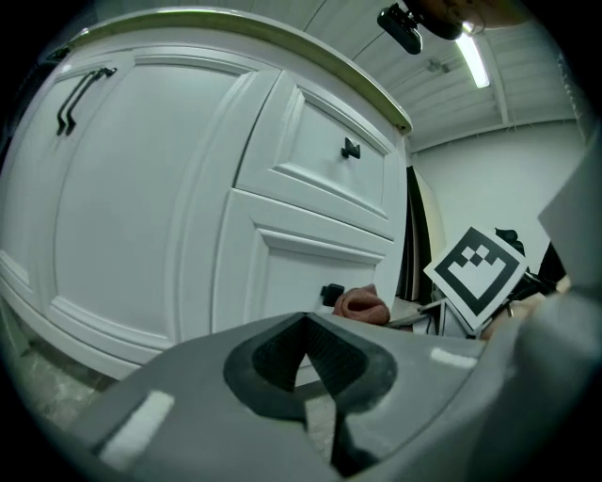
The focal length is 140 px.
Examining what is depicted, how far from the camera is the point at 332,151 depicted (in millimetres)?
195

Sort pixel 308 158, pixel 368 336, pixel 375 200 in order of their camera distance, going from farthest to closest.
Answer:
pixel 375 200
pixel 308 158
pixel 368 336

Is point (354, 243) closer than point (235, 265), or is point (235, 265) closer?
point (235, 265)

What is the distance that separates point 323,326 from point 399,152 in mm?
413

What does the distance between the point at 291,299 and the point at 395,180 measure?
31.8cm

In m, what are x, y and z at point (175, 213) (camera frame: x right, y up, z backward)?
(-0.123, 0.027, -0.110)

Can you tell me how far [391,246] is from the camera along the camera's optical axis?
25.7cm

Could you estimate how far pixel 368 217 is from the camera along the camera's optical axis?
223 millimetres

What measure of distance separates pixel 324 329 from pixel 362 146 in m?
0.293

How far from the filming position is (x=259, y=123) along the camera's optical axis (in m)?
0.140

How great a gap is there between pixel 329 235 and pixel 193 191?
164 mm

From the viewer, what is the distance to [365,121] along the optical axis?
22.1cm

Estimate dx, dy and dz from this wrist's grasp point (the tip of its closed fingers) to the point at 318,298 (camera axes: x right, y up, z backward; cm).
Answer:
(1.5, -2.7, -7.7)

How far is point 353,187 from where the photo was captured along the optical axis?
0.703 ft

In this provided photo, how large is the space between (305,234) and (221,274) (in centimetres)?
10.1

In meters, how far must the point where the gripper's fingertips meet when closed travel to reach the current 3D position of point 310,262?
0.074

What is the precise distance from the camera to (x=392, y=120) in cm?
27.2

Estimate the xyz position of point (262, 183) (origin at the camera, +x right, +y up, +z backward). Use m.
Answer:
(-0.043, 0.064, -0.147)

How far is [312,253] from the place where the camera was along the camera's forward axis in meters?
0.177

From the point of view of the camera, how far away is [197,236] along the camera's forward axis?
118mm

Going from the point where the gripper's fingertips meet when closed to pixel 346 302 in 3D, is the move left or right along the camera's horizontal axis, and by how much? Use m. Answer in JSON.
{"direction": "right", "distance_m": 0.042}

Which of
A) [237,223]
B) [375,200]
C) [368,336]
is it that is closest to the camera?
[368,336]

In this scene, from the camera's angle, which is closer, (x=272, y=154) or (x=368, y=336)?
(x=368, y=336)

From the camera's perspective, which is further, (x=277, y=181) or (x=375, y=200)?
(x=375, y=200)

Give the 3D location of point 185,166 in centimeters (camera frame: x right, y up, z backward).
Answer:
(-11.9, 7.7, -11.1)

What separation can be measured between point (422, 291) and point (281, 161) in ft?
6.843

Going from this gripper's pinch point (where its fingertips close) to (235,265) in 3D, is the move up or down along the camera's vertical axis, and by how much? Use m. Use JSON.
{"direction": "up", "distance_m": 0.029}
